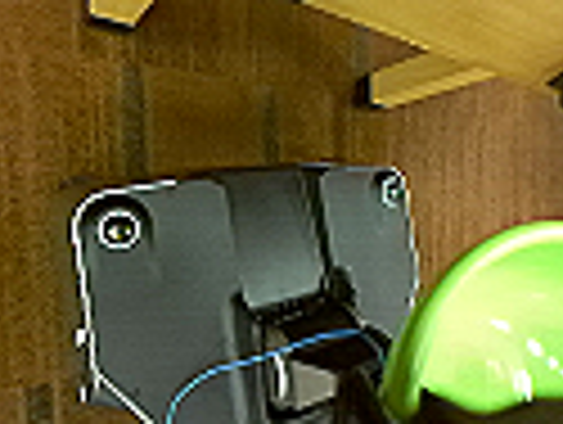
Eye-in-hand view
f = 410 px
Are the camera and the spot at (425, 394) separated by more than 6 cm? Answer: yes
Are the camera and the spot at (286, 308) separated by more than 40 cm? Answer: yes
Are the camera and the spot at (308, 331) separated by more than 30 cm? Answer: yes
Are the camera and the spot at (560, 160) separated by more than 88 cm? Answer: yes
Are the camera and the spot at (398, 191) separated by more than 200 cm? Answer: no
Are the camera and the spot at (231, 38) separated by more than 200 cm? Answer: no
